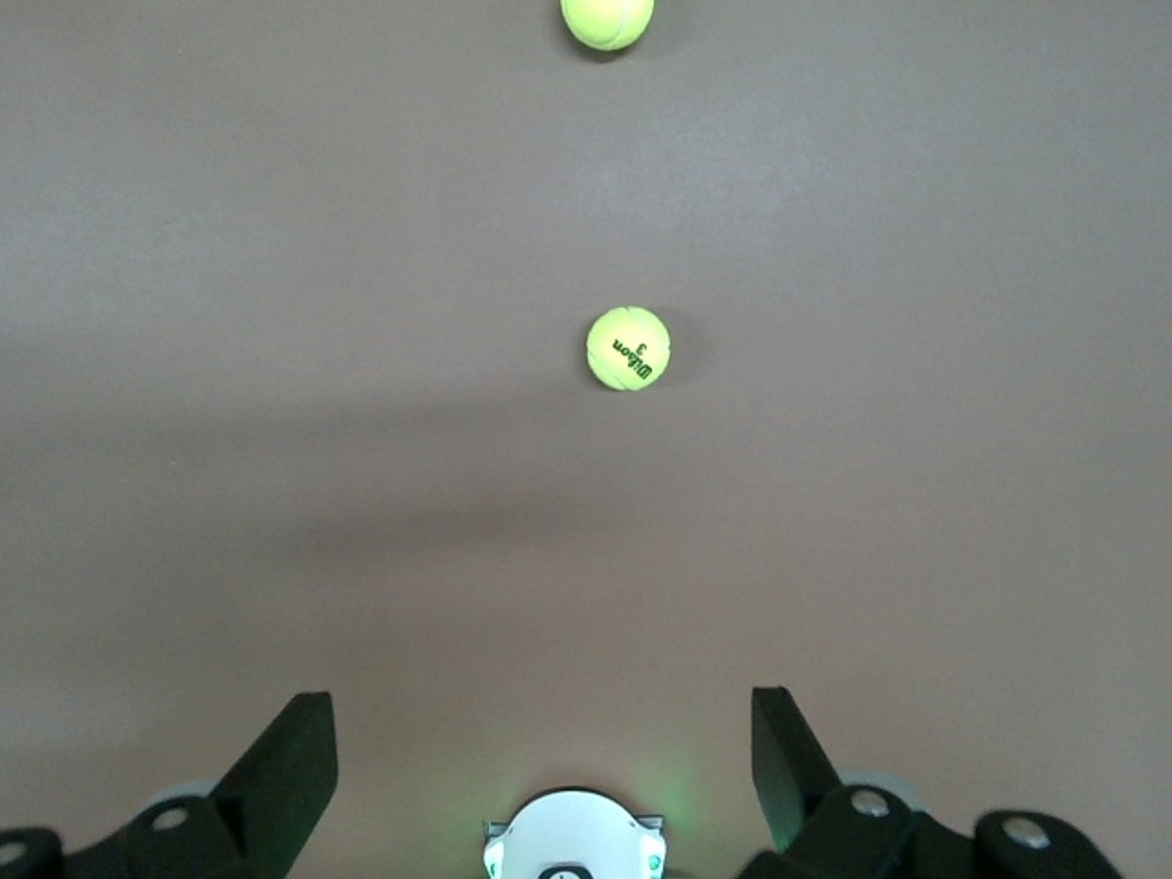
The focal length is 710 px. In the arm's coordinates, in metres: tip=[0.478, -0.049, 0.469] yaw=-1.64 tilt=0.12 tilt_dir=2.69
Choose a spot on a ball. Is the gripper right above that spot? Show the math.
Ball: pixel (629, 343)
Spot straight below the gripper: (596, 388)
Offset right in the picture ≈ 0.027 m
Offset up in the picture ≈ 0.045 m
Picture right, in the arm's axes = (cos(yaw), sin(yaw)) = (cos(-1.64), sin(-1.64)) = (-0.069, -0.998)
Picture up, in the arm's axes = (-sin(yaw), cos(yaw)) = (0.998, -0.069)
Move = offset right × picture right + offset up × picture up = 0.027 × (-0.069, -0.998) + 0.045 × (0.998, -0.069) = (0.043, -0.030) m
New position = tip + move = (0.478, -0.049) + (0.043, -0.030) = (0.521, -0.079) m
Distance to move = √(0.043² + (-0.030)²) = 0.052 m
Lined up (within 0.02 m)? 0.052 ≥ 0.02, so no
